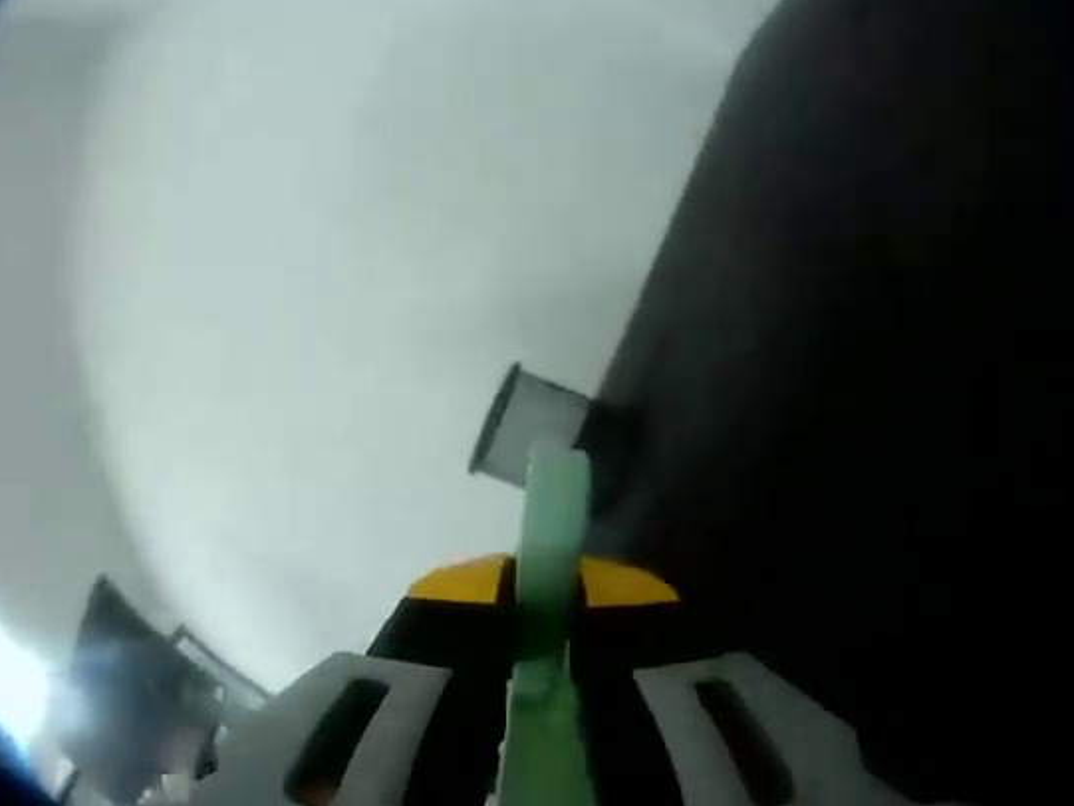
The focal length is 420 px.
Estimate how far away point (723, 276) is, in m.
0.22
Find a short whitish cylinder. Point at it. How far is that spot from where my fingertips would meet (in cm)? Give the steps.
Where the fingertips would meet: pixel (575, 537), depth ≈ 12.8 cm
Short whitish cylinder: pixel (535, 421), depth ≈ 27.6 cm
Ahead = object depth - fingertip depth = 27.6 - 12.8 = 14.8 cm
Right of the fingertips ≈ -1.5 cm
Down from the fingertips ≈ -1.9 cm
Straight-line distance = sqrt(ahead^2 + right^2 + down^2) = sqrt(14.8^2 + (-1.5)^2 + (-1.9)^2) = 15.0 cm
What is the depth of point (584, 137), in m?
0.45
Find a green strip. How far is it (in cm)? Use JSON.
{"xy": [552, 679], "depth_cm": 8.1}
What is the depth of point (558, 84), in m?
0.43
